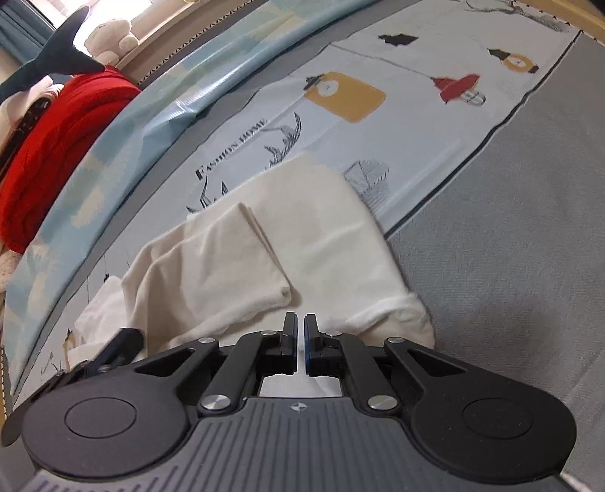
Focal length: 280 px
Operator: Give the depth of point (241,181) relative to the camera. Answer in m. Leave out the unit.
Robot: 0.327
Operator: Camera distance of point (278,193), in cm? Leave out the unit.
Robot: 23.2
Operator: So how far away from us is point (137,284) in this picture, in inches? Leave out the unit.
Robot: 9.0
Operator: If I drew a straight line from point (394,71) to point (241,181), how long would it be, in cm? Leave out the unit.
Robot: 25.1
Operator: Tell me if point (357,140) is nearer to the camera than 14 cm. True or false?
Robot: false
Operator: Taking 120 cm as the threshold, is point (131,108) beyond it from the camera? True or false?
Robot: false
